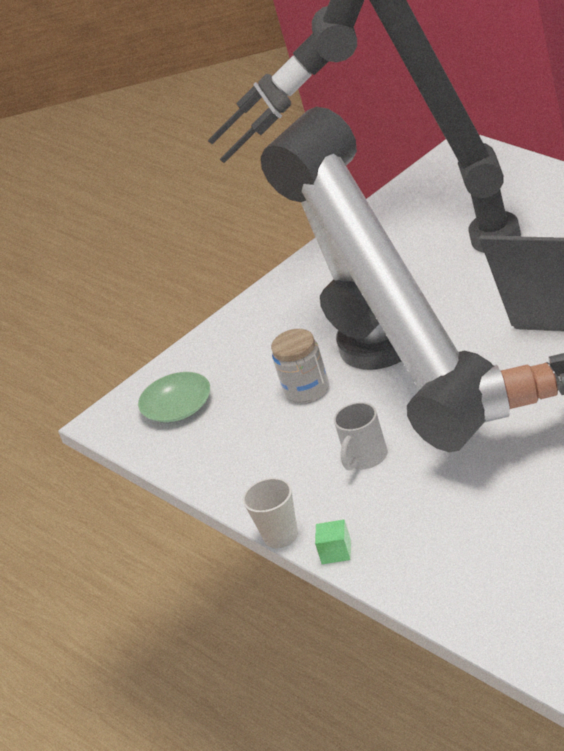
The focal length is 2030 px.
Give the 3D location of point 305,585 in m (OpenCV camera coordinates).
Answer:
(0.045, 0.412, 3.969)

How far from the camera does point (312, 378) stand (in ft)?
10.67

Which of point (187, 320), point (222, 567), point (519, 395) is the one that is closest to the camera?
point (519, 395)

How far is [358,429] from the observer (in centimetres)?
307.0

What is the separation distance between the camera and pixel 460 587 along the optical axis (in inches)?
112.76

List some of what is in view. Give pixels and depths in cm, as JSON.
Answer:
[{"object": "cup", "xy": [272, 511], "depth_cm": 296.7}, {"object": "jar", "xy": [299, 366], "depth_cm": 323.1}]

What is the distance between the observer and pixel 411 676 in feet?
12.16

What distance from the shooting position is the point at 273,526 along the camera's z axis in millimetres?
2988

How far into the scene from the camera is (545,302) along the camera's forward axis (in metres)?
3.22

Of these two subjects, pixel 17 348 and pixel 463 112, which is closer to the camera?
pixel 463 112

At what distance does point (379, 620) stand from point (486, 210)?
86.8cm

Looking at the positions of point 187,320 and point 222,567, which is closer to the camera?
point 222,567

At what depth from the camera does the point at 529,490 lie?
2987mm

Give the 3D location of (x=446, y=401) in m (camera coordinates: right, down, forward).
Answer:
(0.239, 0.038, 2.936)

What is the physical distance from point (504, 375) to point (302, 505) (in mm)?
372

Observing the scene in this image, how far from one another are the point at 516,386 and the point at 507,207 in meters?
0.69

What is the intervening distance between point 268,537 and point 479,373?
396 mm

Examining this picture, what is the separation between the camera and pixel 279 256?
4905 millimetres
